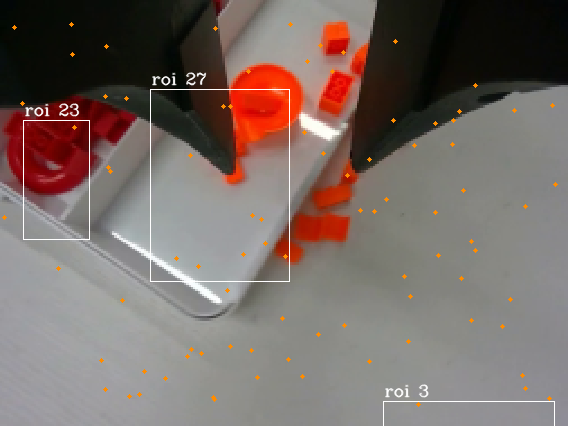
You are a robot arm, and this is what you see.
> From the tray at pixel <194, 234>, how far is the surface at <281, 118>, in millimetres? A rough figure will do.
Straight line: 90 mm.
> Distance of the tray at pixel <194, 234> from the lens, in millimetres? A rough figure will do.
The tray at pixel <194, 234> sits about 220 mm away.
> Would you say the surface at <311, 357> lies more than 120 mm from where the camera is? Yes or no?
Yes.
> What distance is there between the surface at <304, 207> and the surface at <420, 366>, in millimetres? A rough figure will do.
Just about 120 mm.
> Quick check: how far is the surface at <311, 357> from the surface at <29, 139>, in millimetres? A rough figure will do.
I get 215 mm.
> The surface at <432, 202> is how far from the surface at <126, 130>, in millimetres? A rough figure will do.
I get 204 mm.
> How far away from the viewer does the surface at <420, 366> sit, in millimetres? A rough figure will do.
The camera is 211 mm from the surface at <420, 366>.
